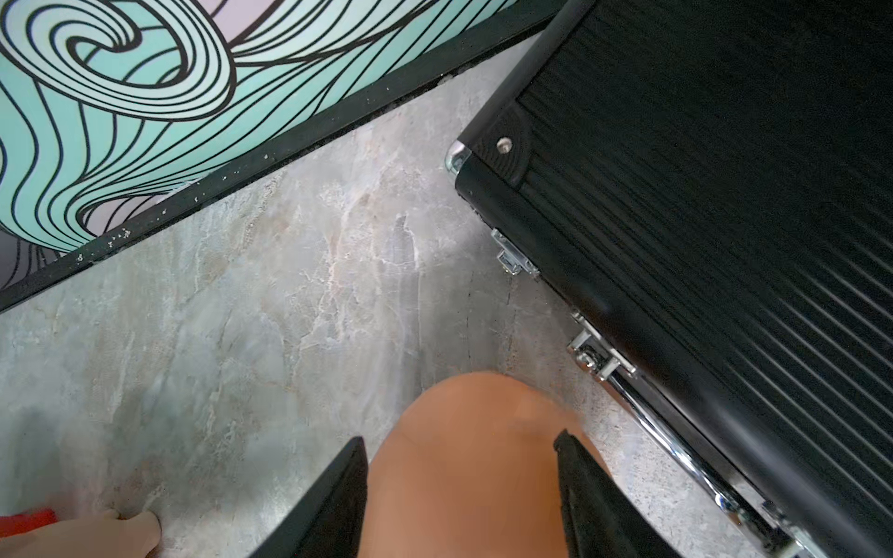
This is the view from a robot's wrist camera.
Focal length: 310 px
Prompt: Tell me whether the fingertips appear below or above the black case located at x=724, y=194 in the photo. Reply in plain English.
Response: In the photo, the fingertips are below the black case located at x=724, y=194.

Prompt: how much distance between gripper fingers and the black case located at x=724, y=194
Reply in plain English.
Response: Close to 12.6 centimeters.

